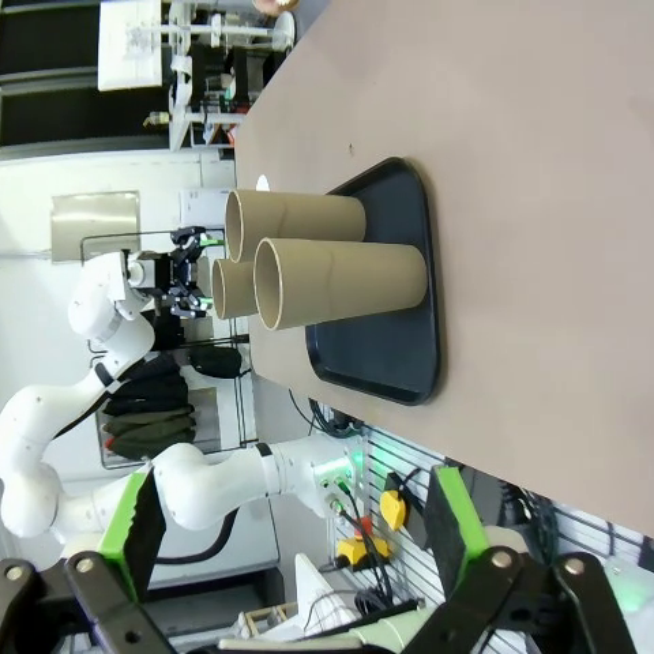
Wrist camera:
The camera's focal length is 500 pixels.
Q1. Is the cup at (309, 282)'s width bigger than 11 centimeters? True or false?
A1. False

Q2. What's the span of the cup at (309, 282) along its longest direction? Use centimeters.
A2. 17.3 centimeters

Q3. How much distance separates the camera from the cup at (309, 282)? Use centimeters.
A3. 42.7 centimeters

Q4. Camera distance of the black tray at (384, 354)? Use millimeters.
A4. 576 millimeters

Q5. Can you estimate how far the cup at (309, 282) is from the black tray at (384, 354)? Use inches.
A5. 7.5 inches

